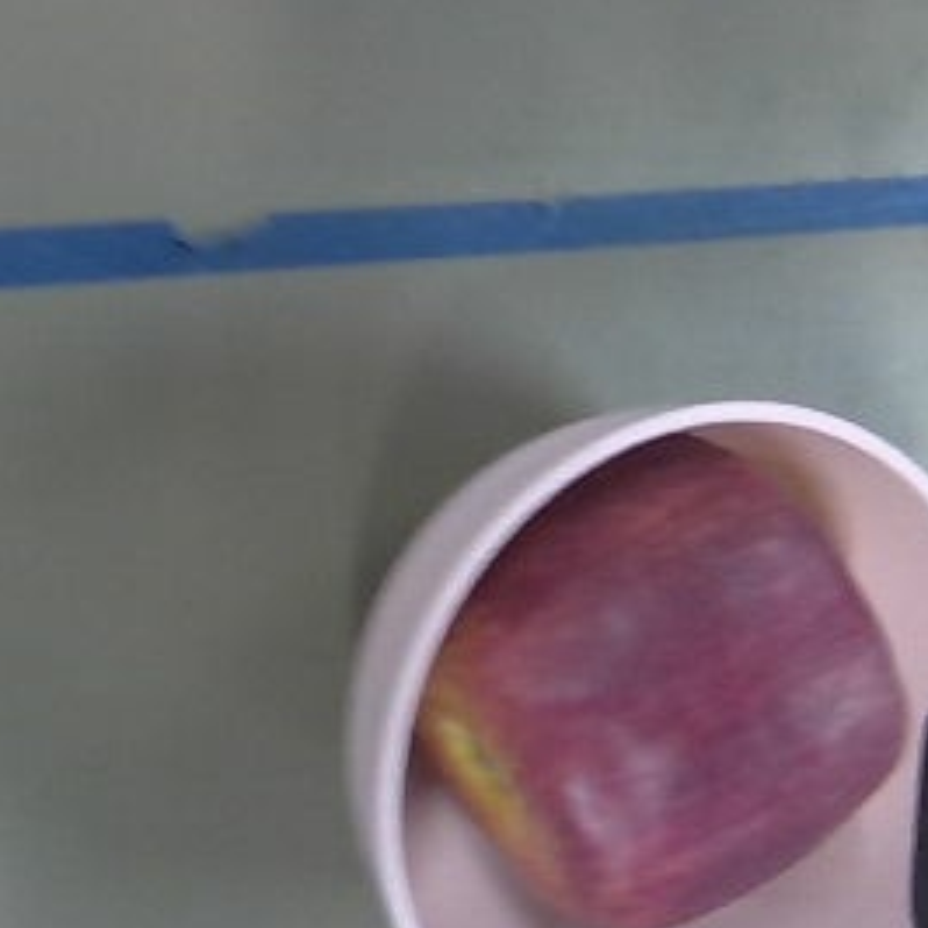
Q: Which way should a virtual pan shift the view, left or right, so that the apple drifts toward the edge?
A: Left
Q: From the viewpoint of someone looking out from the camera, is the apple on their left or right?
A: Right
